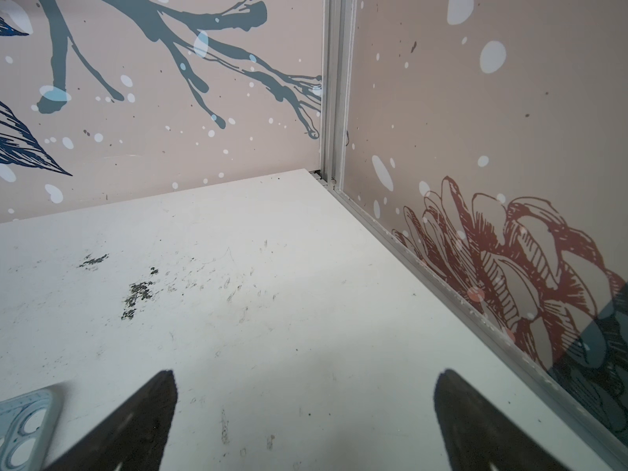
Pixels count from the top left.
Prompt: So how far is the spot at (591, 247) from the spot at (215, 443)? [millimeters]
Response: Roughly 301mm.

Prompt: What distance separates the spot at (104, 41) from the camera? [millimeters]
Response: Roughly 332mm.

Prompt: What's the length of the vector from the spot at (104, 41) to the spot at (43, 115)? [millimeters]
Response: Roughly 125mm.

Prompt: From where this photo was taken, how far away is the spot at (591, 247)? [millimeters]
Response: Roughly 205mm.

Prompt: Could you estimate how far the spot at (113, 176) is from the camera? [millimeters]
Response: Roughly 407mm.

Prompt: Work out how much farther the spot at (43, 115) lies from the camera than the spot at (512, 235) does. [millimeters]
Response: Roughly 85mm.

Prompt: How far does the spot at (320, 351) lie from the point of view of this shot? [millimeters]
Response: Roughly 228mm.

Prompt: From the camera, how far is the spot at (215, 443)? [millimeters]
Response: Roughly 175mm.

